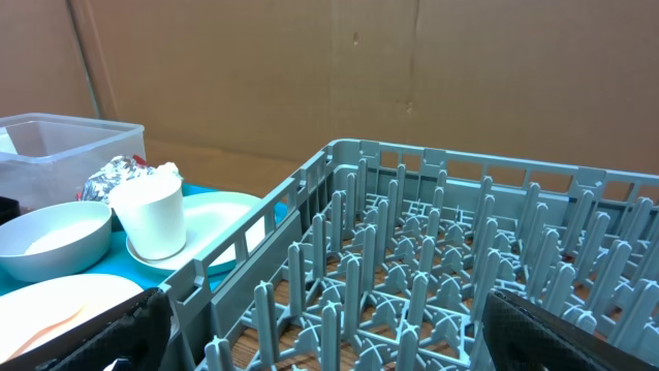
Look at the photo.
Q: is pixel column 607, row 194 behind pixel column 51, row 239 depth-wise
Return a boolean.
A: True
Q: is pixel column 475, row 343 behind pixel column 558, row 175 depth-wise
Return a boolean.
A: False
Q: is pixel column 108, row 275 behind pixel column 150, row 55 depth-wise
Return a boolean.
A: False
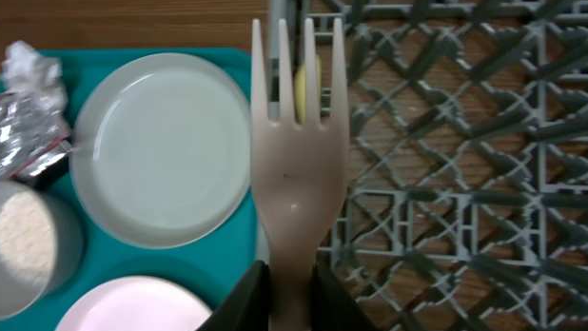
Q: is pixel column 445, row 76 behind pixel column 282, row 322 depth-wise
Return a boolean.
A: True
